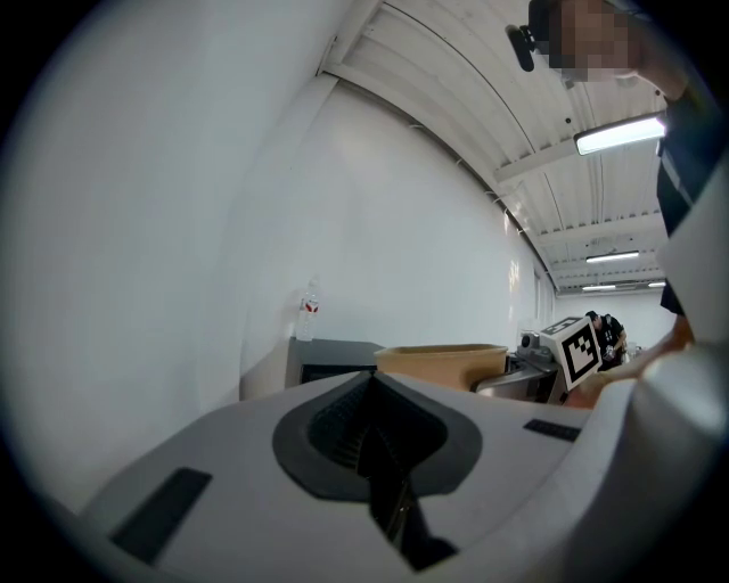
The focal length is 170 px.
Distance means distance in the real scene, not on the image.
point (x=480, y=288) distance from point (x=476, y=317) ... 0.25 m
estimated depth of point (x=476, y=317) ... 1.30 m
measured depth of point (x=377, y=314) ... 0.84 m
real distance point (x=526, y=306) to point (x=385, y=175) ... 2.89 m
